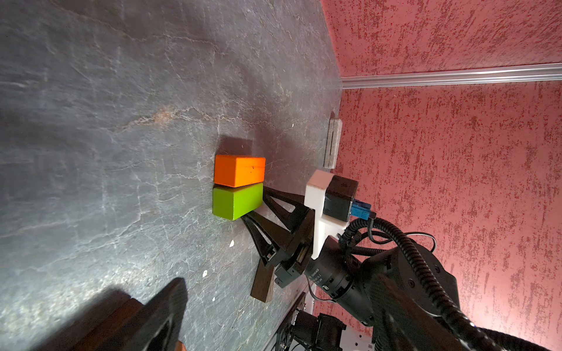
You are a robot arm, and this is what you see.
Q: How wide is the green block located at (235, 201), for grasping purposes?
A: Just about 32 mm.
